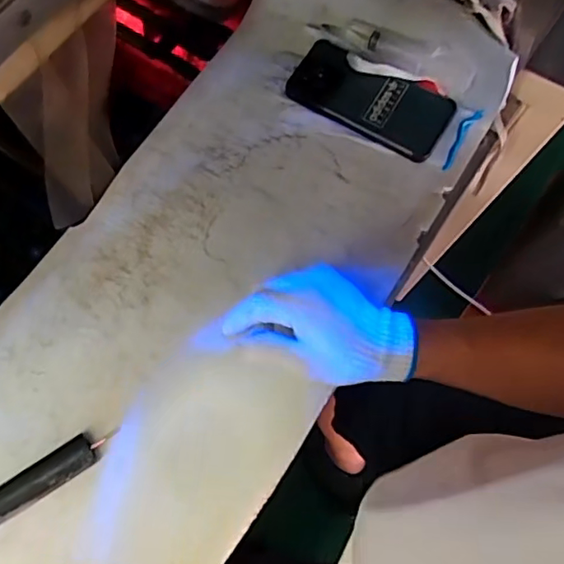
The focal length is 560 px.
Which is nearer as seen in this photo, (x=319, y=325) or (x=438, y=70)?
(x=319, y=325)

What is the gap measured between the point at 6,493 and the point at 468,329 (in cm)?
41.7

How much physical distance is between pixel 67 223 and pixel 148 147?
0.118 meters

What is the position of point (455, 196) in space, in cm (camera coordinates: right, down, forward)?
(17.5, -8.9, 60.9)

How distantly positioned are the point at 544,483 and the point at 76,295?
1.345 ft

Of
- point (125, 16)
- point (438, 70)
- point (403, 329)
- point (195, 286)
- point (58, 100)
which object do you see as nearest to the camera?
point (58, 100)

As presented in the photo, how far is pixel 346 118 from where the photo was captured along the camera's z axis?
1.974 feet

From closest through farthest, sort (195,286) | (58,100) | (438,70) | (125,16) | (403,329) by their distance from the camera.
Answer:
(58,100)
(403,329)
(195,286)
(438,70)
(125,16)

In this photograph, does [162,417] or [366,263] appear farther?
[366,263]

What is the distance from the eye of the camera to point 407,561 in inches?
12.98

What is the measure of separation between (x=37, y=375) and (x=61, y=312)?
63mm

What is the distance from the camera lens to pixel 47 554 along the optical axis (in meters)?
0.443

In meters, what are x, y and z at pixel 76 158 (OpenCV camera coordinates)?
(-0.193, -0.116, 0.502)

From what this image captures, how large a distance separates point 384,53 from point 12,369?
0.494 metres

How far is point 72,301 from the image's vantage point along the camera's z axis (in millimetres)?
523

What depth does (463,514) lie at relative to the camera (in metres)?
0.308

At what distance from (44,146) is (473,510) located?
40.6cm

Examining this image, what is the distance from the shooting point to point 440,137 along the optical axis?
0.605m

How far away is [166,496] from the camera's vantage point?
48.0 centimetres

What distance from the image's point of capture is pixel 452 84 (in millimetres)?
604

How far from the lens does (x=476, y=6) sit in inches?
19.82

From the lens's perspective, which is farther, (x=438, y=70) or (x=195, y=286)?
(x=438, y=70)

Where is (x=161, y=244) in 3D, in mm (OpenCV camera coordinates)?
(-122, -38, 553)
